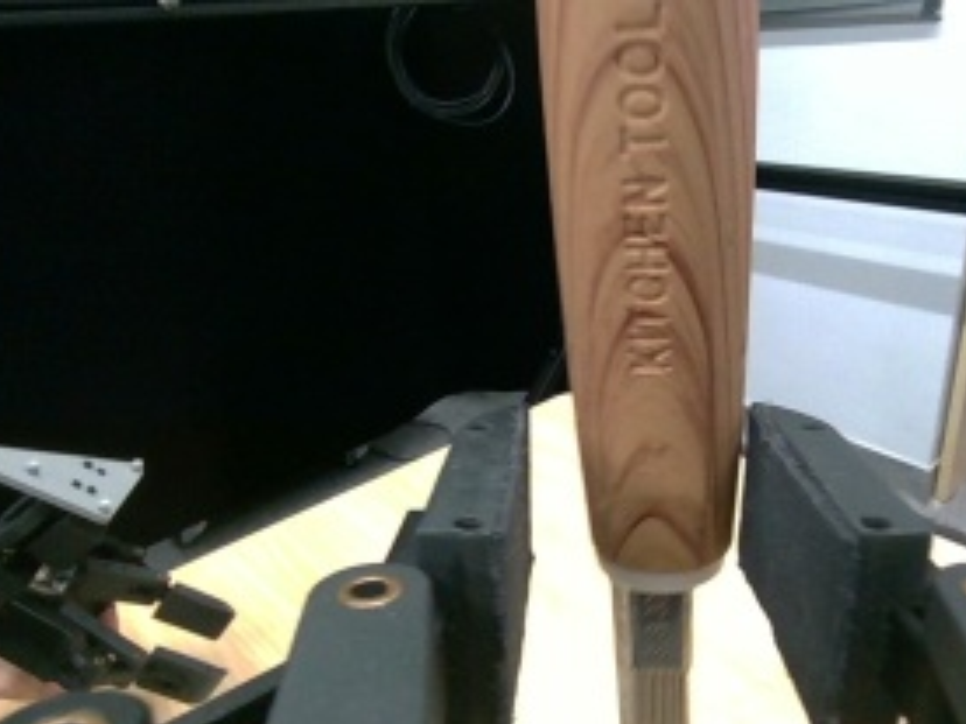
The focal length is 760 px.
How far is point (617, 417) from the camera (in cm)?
9.4
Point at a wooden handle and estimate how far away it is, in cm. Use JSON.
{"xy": [645, 61], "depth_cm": 7.8}
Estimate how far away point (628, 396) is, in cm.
9.3
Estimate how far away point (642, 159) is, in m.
0.082
